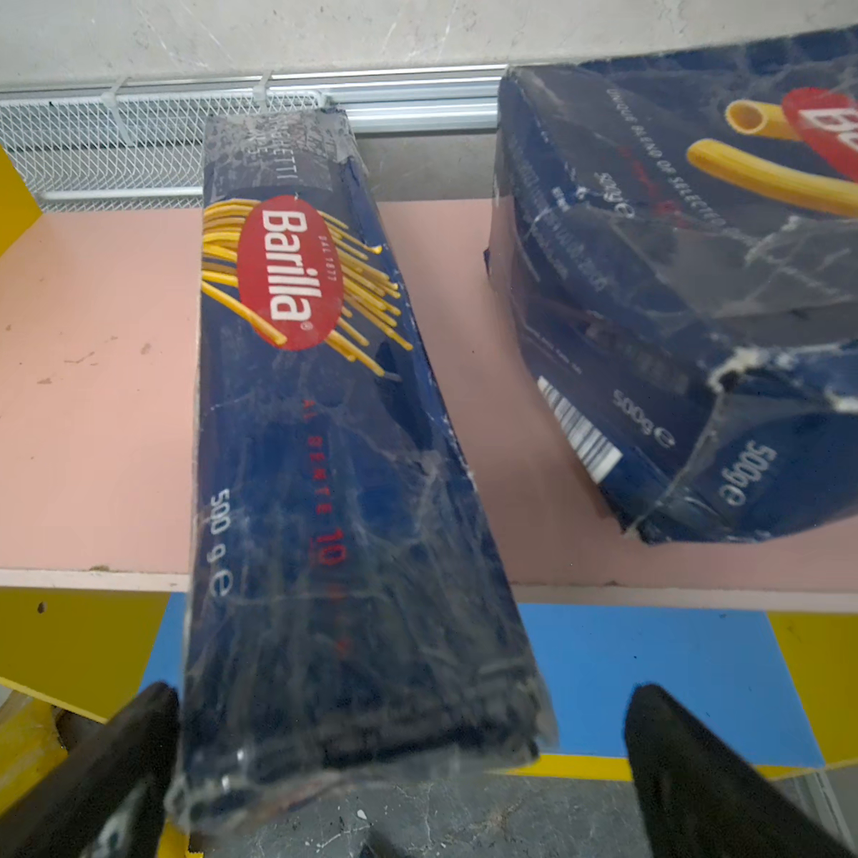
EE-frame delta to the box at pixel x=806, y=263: right: 9 cm, up: 7 cm, forward: 5 cm
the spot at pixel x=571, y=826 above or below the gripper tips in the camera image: below
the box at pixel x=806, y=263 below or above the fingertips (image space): above
